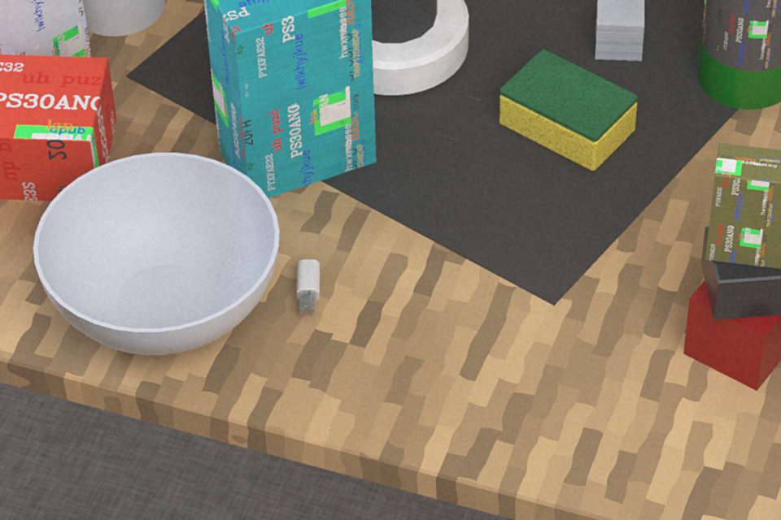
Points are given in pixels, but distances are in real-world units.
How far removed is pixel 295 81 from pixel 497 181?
0.18 m

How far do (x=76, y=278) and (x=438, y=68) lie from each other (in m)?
0.34

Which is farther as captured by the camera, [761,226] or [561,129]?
[561,129]

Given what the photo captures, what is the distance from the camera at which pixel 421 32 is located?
6.147ft

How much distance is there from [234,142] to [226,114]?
0.072 feet

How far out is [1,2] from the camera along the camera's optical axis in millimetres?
1823

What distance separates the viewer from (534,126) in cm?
183.4

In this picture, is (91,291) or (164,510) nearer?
(91,291)

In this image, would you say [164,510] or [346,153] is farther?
[164,510]

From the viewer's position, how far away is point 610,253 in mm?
1770

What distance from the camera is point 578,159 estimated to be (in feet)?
5.99

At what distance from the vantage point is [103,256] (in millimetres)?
1758

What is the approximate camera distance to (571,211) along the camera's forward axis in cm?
179.7

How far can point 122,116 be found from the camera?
187.6 cm

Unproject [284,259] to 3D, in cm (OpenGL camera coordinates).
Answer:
(-7.7, 0.0, -177.2)

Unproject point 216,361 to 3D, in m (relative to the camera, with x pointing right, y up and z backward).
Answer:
(-0.122, -0.071, -1.707)

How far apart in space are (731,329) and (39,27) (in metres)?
0.58

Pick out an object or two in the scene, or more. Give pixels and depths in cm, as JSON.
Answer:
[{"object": "sponge", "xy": [568, 109], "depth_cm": 181.8}, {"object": "bowl", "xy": [157, 252], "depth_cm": 177.0}]
